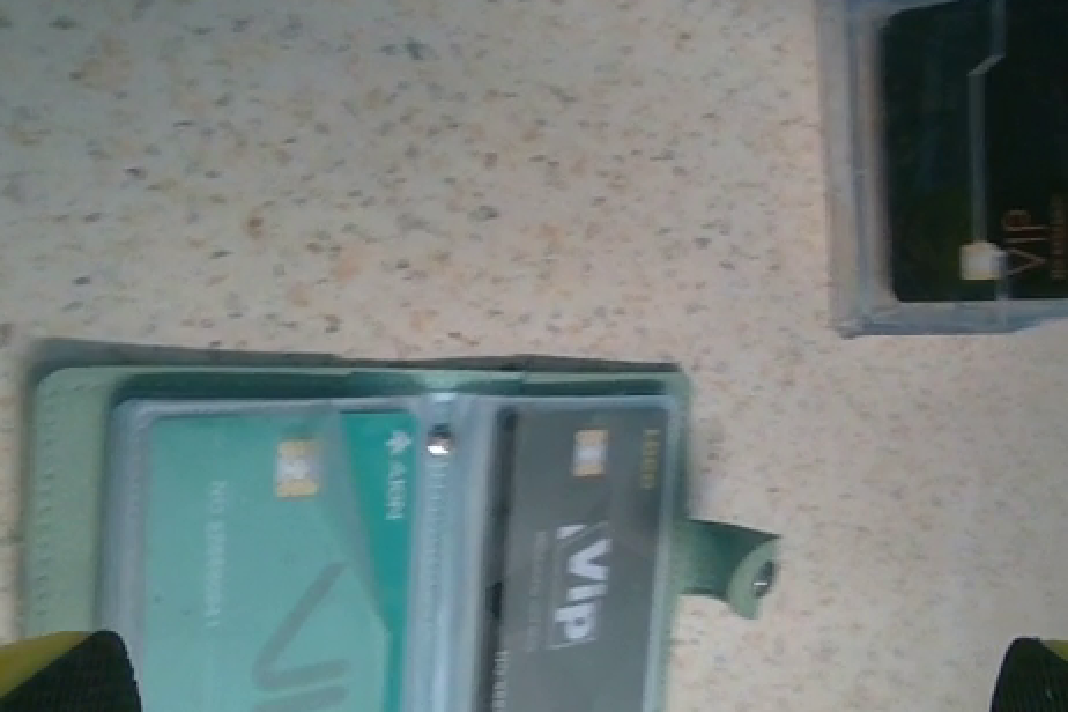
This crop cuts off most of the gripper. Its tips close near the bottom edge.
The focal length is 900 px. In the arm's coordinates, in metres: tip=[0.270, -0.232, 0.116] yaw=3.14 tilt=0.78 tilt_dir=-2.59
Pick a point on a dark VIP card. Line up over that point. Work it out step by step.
Dark VIP card: pixel (560, 599)
Going straight down, the gripper lands at: (238, 501)
Offset right in the picture ~ 0.076 m
Offset up in the picture ~ -0.037 m
Picture right, in the arm's axes = (cos(yaw), sin(yaw)) = (cos(3.14), sin(3.14)) = (-1.000, 0.002)
Picture up, in the arm's axes = (-sin(yaw), cos(yaw)) = (-0.002, -1.000)
Move = offset right * picture right + offset up * picture up = 0.076 * (-1.000, 0.002) + (-0.037) * (-0.002, -1.000) = (-0.076, 0.037) m
Target = tip + move = (0.270, -0.232) + (-0.076, 0.037) = (0.194, -0.195) m
Length of the move = sqrt((-0.076)**2 + 0.037**2) = 0.085 m
Lined up to begin with (within 0.02 m)? 0.085 >= 0.02, so no
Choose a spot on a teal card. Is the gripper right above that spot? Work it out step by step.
Teal card: pixel (250, 609)
Going straight down, the gripper lands at: (238, 501)
Offset right in the picture ~ 0.002 m
Offset up in the picture ~ -0.021 m
Picture right, in the arm's axes = (cos(yaw), sin(yaw)) = (cos(3.14), sin(3.14)) = (-1.000, 0.002)
Picture up, in the arm's axes = (-sin(yaw), cos(yaw)) = (-0.002, -1.000)
Move = offset right * picture right + offset up * picture up = 0.002 * (-1.000, 0.002) + (-0.021) * (-0.002, -1.000) = (-0.002, 0.021) m
Target = tip + move = (0.270, -0.232) + (-0.002, 0.021) = (0.268, -0.211) m
Length of the move = sqrt((-0.002)**2 + 0.021**2) = 0.021 m
Lined up (within 0.02 m)? 0.021 >= 0.02, so no
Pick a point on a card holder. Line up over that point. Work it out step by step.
Card holder: pixel (70, 493)
Going straight down, the gripper lands at: (238, 501)
Offset right in the picture ~ -0.026 m
Offset up in the picture ~ 0.004 m
Picture right, in the arm's axes = (cos(yaw), sin(yaw)) = (cos(3.14), sin(3.14)) = (-1.000, 0.002)
Picture up, in the arm's axes = (-sin(yaw), cos(yaw)) = (-0.002, -1.000)
Move = offset right * picture right + offset up * picture up = -0.026 * (-1.000, 0.002) + 0.004 * (-0.002, -1.000) = (0.026, -0.004) m
Target = tip + move = (0.270, -0.232) + (0.026, -0.004) = (0.296, -0.236) m
Length of the move = sqrt(0.026**2 + (-0.004)**2) = 0.026 m
Lined up to begin with (within 0.02 m)? 0.026 >= 0.02, so no
